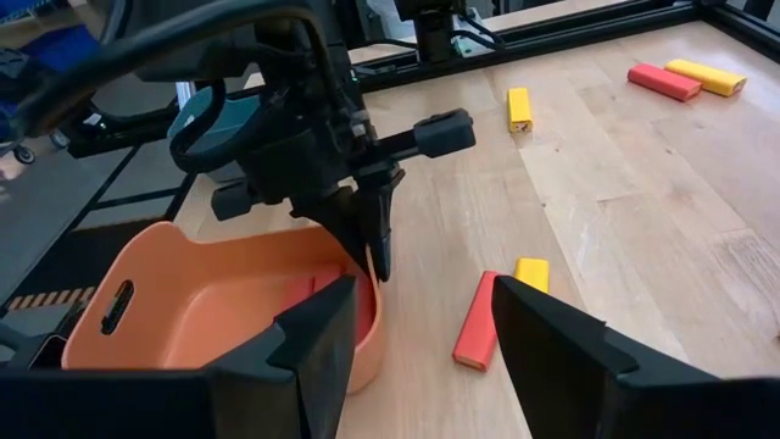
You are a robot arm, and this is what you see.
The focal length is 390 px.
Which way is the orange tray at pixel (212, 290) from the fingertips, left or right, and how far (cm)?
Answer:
18.1 to the left
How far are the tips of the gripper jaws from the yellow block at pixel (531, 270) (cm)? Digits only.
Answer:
21.9
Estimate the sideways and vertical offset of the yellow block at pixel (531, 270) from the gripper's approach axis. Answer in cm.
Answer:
9.8 to the right, 8.7 down
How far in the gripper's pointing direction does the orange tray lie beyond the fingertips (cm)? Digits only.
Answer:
22.8
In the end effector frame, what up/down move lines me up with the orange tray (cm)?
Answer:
13.7 down
